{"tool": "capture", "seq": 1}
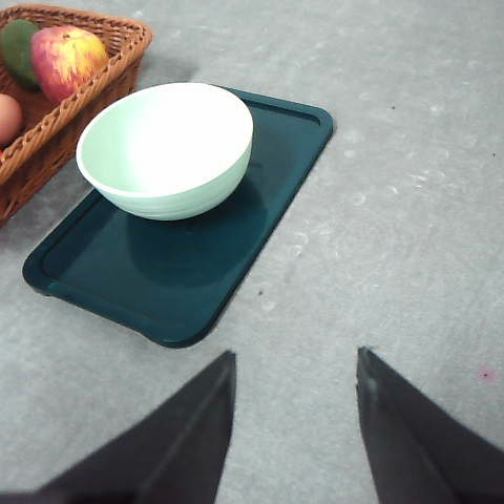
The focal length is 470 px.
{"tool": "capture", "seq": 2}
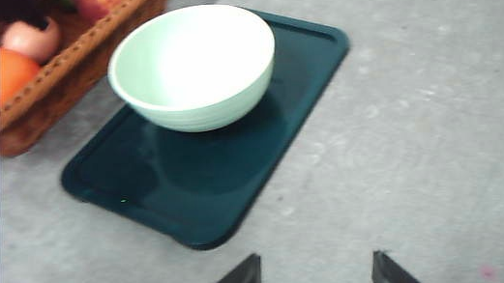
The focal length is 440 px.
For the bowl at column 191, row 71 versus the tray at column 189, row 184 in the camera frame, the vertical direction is up.
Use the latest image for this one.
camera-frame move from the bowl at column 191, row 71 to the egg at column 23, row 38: 0.164 m left, 0.033 m up and 0.008 m forward
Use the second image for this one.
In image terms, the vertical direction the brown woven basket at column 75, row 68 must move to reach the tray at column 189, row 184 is down.
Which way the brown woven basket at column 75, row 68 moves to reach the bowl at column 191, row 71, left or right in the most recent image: right.
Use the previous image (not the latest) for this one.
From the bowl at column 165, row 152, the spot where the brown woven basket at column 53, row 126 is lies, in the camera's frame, 0.084 m left, 0.016 m up and 0.026 m back.
